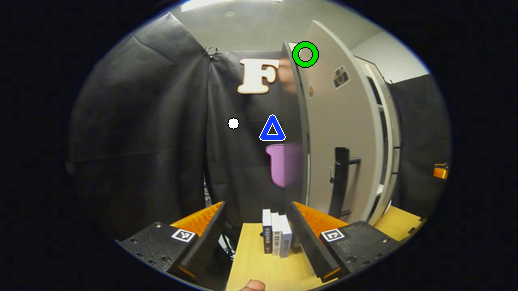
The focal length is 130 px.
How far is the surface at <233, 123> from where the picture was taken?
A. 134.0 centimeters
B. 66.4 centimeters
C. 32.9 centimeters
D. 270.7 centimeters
B
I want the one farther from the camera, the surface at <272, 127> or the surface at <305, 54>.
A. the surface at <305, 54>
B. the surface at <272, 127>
B
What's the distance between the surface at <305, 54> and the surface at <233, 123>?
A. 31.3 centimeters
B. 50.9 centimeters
B
